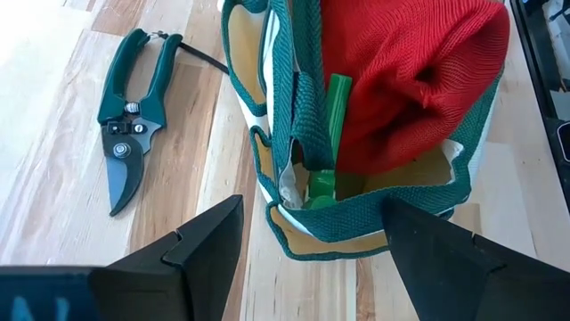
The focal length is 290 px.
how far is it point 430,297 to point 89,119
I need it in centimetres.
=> ~26.9 centimetres
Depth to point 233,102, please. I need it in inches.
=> It's roughly 10.5 inches from the lens.
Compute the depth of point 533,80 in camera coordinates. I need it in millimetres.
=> It's 354 millimetres away.
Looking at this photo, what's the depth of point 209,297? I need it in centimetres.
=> Close to 7.4 centimetres.
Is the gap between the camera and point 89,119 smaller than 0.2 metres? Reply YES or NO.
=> NO
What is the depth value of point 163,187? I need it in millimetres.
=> It's roughly 230 millimetres from the lens.
